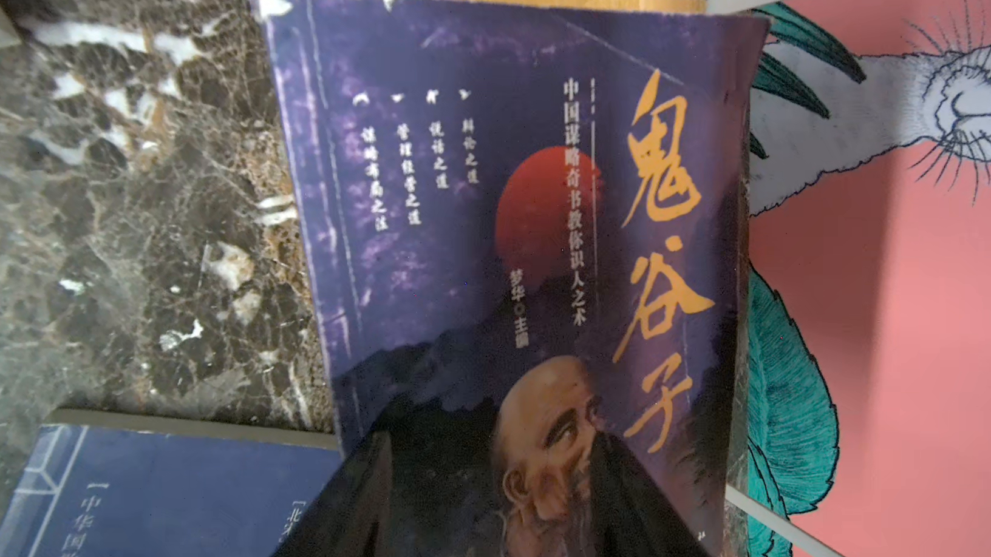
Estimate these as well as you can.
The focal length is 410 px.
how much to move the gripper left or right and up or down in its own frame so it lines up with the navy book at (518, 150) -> 0.4in right; 2.2in up
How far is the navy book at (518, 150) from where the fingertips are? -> 2.8in
